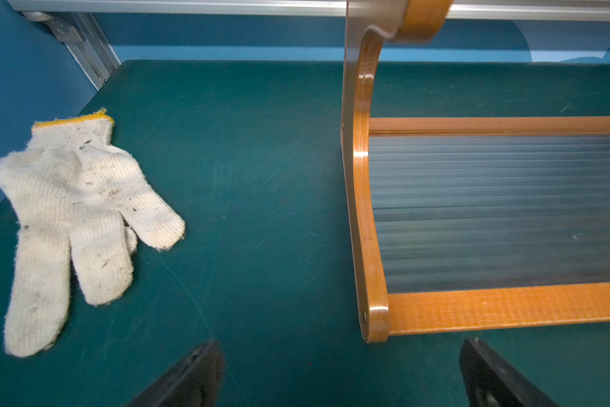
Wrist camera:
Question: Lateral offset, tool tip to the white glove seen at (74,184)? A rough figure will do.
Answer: The off-center distance of the white glove seen at (74,184) from the gripper centerline is 21 cm to the left.

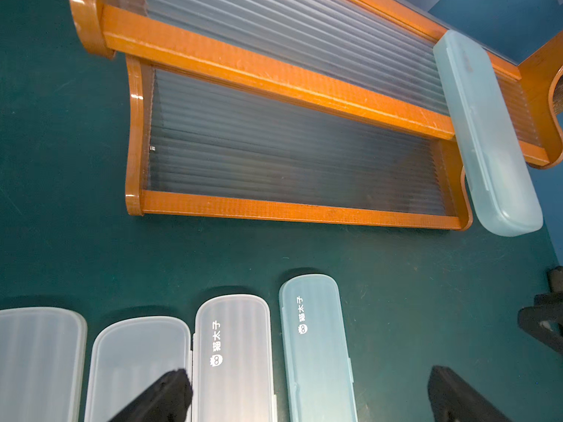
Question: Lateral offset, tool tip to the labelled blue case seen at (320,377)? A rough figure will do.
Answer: The off-center distance of the labelled blue case seen at (320,377) from the gripper centerline is 1 cm to the right.

